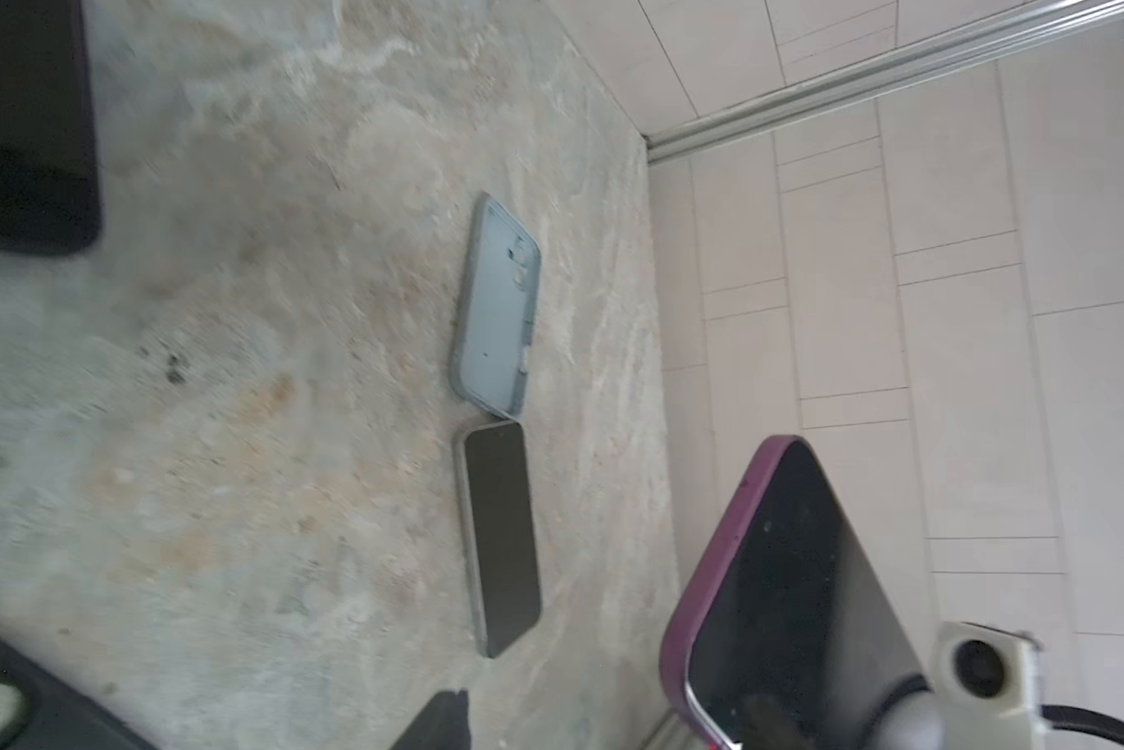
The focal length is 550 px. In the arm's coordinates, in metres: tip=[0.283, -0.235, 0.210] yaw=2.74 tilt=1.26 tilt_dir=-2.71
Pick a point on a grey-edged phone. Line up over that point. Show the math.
Grey-edged phone: pixel (502, 537)
Where the gripper would land: (38, 671)
Error right in the image ≈ 0.229 m
Error up in the image ≈ 0.057 m
Image right, in the arm's axes = (cos(yaw), sin(yaw)) = (cos(2.74), sin(2.74)) = (-0.920, 0.391)
Image up, in the arm's axes = (-sin(yaw), cos(yaw)) = (-0.391, -0.920)
Move = error right × image right + error up × image up = 0.229 × (-0.920, 0.391) + 0.057 × (-0.391, -0.920) = (-0.233, 0.037) m
Goal = tip + move = (0.283, -0.235) + (-0.233, 0.037) = (0.050, -0.198) m
Distance to move = √((-0.233)² + 0.037²) = 0.236 m
Lined up before the move (within 0.02 m)? 0.236 ≥ 0.02, so no
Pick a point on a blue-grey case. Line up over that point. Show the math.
Blue-grey case: pixel (498, 307)
Where the gripper would land: (38, 671)
Error right in the image ≈ 0.204 m
Error up in the image ≈ 0.210 m
Image right, in the arm's axes = (cos(yaw), sin(yaw)) = (cos(2.74), sin(2.74)) = (-0.920, 0.391)
Image up, in the arm's axes = (-sin(yaw), cos(yaw)) = (-0.391, -0.920)
Move = error right × image right + error up × image up = 0.204 × (-0.920, 0.391) + 0.210 × (-0.391, -0.920) = (-0.270, -0.113) m
Goal = tip + move = (0.283, -0.235) + (-0.270, -0.113) = (0.013, -0.348) m
Distance to move = √((-0.270)² + (-0.113)²) = 0.293 m
Lined up before the move (within 0.02 m)? 0.293 ≥ 0.02, so no
